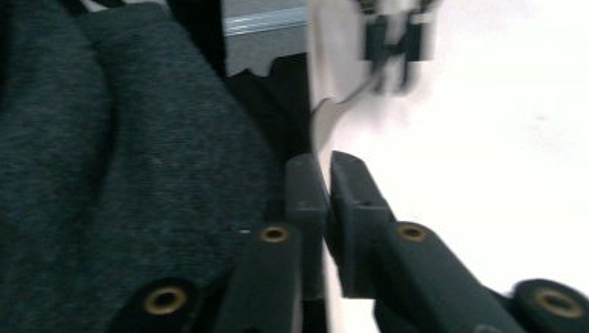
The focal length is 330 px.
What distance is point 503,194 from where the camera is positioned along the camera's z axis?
0.18 metres

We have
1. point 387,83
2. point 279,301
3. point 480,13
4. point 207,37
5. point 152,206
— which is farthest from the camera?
point 207,37

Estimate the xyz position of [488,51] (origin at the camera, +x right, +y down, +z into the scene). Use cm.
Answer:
(13.2, -7.9, 22.6)

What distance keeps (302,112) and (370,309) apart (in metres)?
0.19

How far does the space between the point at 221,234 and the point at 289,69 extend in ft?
0.68

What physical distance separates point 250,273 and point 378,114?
17.4 cm

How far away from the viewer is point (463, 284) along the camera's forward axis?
58 millimetres

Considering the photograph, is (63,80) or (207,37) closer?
(63,80)

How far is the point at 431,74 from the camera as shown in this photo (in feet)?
0.73

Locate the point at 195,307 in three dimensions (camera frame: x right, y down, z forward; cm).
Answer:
(-1.6, 2.3, 5.5)

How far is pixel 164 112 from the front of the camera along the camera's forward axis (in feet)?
0.74

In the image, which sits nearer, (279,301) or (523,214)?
(279,301)

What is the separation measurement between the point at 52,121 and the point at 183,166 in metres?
0.08

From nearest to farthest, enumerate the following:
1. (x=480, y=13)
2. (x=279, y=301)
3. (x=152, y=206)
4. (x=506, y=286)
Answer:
(x=279, y=301) < (x=506, y=286) < (x=152, y=206) < (x=480, y=13)

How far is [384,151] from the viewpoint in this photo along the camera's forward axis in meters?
0.20

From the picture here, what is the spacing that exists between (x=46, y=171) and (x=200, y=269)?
0.10m

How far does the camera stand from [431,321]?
0.05 metres

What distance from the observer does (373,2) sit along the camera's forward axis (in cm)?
16.6

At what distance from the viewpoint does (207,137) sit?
22.4cm

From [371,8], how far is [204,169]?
13.7 cm

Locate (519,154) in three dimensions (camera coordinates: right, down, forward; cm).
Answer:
(12.8, -0.7, 18.9)

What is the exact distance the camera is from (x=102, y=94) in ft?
0.70

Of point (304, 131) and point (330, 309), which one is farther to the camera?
point (304, 131)
